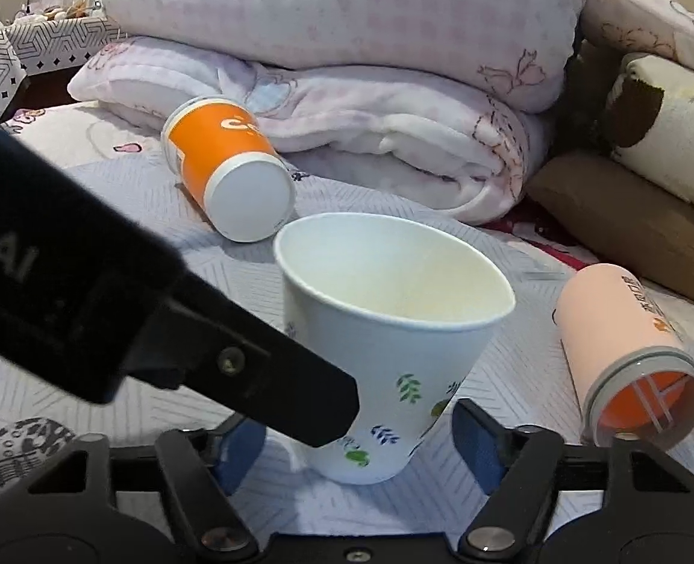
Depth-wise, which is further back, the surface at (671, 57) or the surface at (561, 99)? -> surface at (561, 99)
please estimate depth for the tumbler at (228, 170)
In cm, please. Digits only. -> 26.8
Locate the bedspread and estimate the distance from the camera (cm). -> (416, 501), 15.1 cm
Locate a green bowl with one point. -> no green bowl visible
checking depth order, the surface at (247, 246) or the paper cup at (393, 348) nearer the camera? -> paper cup at (393, 348)
